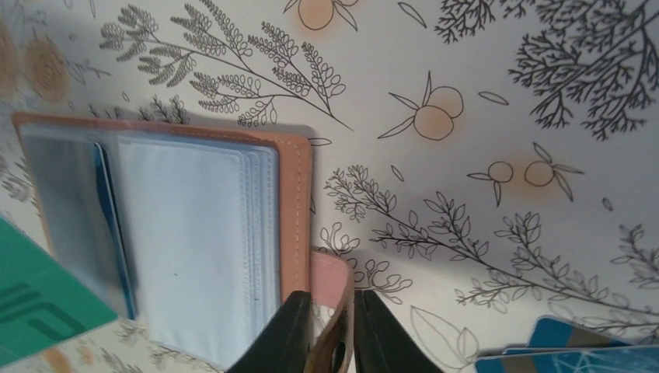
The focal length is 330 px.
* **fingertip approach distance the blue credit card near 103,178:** 0.052 m.
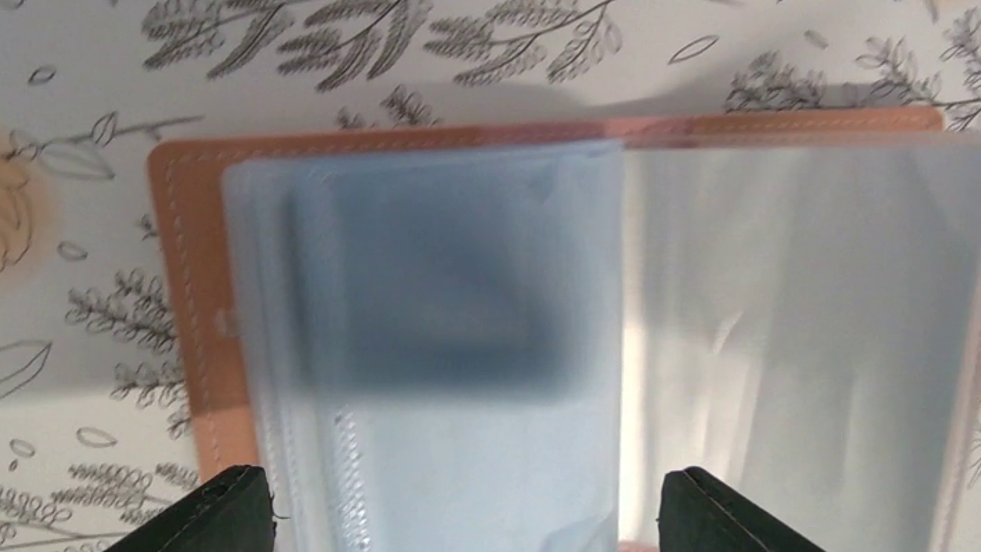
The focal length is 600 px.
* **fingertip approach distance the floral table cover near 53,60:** 0.033 m.
